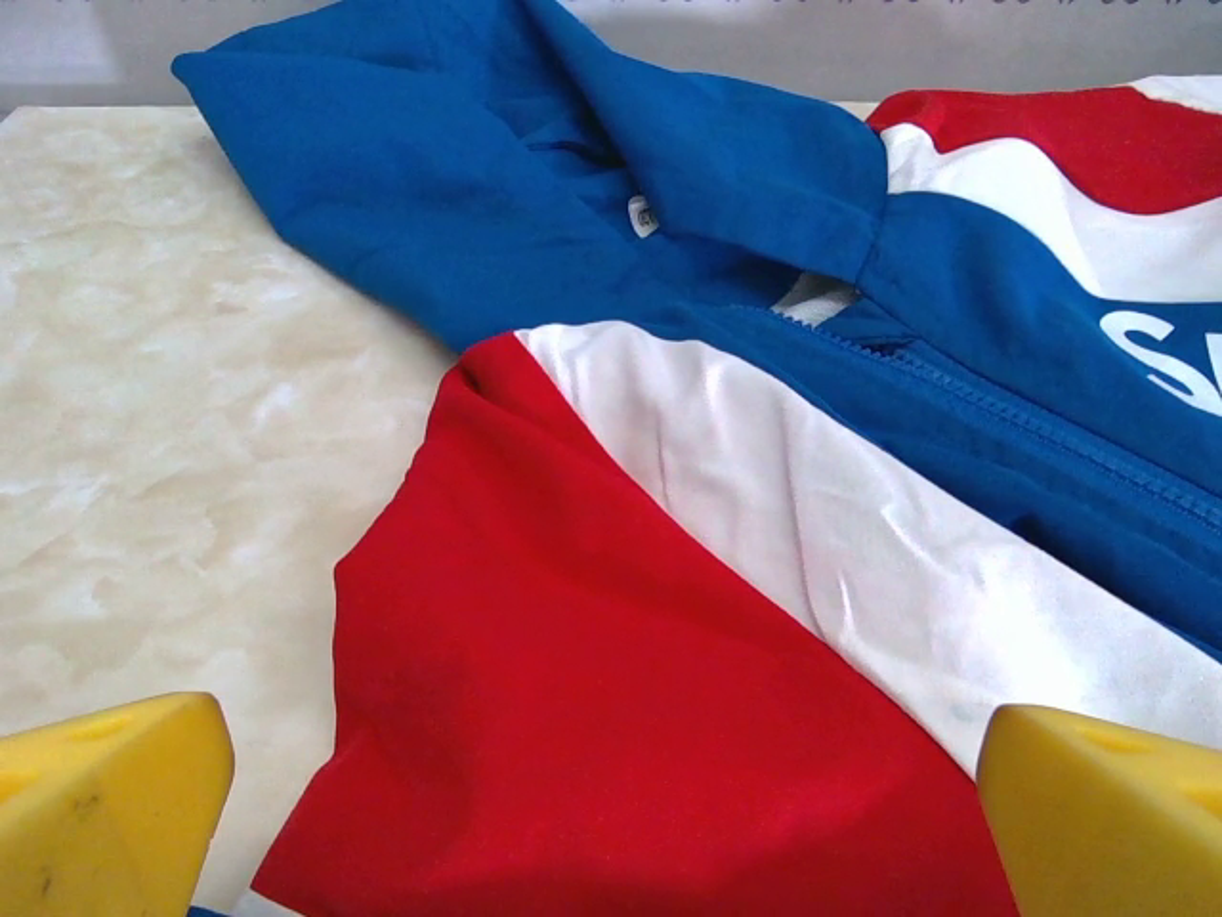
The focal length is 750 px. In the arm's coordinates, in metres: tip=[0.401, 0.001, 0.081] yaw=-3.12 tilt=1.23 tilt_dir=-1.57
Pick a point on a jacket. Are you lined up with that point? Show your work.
Jacket: at (629, 650)
Going straight down, the gripper lands at: (590, 855)
Gap right in the picture ≈ 0.007 m
Gap up in the picture ≈ 0.039 m
Picture right, in the arm's axes = (cos(yaw), sin(yaw)) = (cos(-3.12), sin(-3.12)) = (-1.000, -0.022)
Picture up, in the arm's axes = (-sin(yaw), cos(yaw)) = (0.022, -1.000)
Move = gap right × picture right + gap up × picture up = 0.007 × (-1.000, -0.022) + 0.039 × (0.022, -1.000) = (-0.006, -0.039) m
Goal = tip + move = (0.401, 0.001) + (-0.006, -0.039) = (0.395, -0.038) m
Length of the move = √((-0.006)² + (-0.039)²) = 0.039 m
Lined up (within 0.02 m)? 0.039 ≥ 0.02, so no
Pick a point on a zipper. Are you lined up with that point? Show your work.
Zipper: at (993, 411)
Going straight down, the gripper lands at: (590, 855)
Gap right in the picture ≈ 0.112 m
Gap up in the picture ≈ 0.117 m
Picture right, in the arm's axes = (cos(yaw), sin(yaw)) = (cos(-3.12), sin(-3.12)) = (-1.000, -0.022)
Picture up, in the arm's axes = (-sin(yaw), cos(yaw)) = (0.022, -1.000)
Move = gap right × picture right + gap up × picture up = 0.112 × (-1.000, -0.022) + 0.117 × (0.022, -1.000) = (-0.109, -0.119) m
Goal = tip + move = (0.401, 0.001) + (-0.109, -0.119) = (0.292, -0.118) m
Length of the move = √((-0.109)² + (-0.119)²) = 0.161 m
Lined up (within 0.02 m)? 0.161 ≥ 0.02, so no
